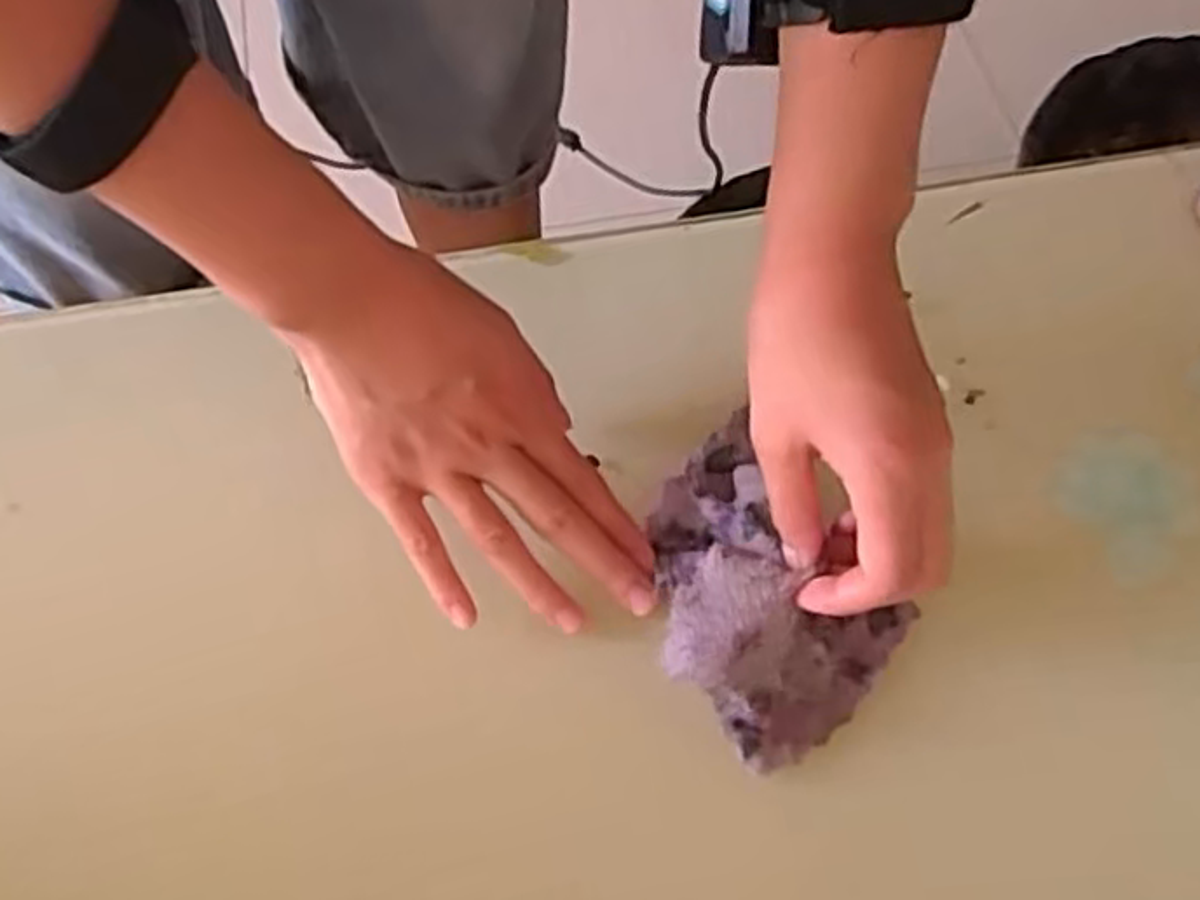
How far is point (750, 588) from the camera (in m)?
0.40
